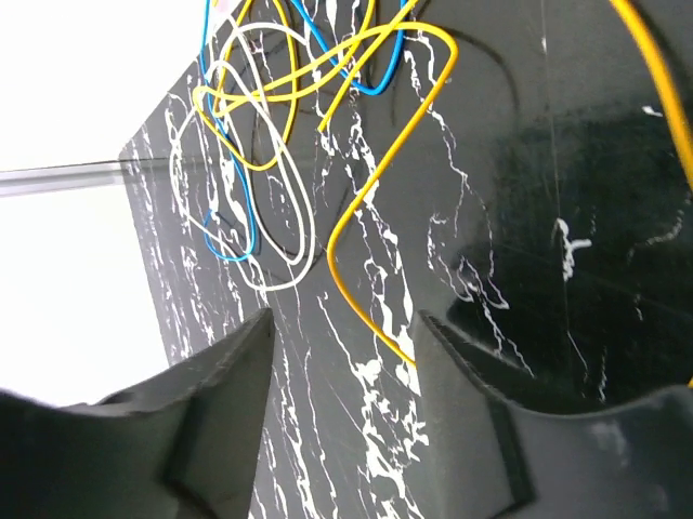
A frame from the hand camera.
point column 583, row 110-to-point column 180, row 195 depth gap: 279 millimetres.
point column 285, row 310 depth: 256 millimetres.
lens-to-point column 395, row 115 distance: 149 millimetres.
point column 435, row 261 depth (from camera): 149 millimetres.
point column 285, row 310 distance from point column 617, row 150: 197 millimetres.
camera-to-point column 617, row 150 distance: 96 millimetres.
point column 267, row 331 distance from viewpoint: 126 millimetres.
